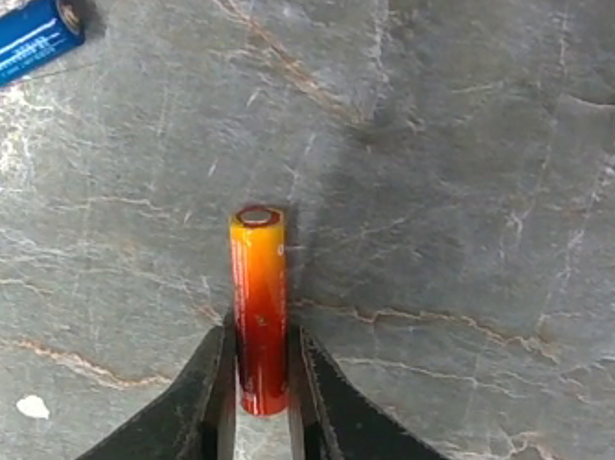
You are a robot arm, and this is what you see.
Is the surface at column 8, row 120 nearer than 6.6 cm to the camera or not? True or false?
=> False
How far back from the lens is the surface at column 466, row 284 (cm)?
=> About 14.5 cm
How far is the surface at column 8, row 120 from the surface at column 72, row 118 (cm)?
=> About 1.3 cm
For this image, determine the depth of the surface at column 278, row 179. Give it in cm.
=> About 13.7 cm
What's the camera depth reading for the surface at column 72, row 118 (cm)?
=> About 13.3 cm
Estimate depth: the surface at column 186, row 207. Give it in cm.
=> About 14.0 cm
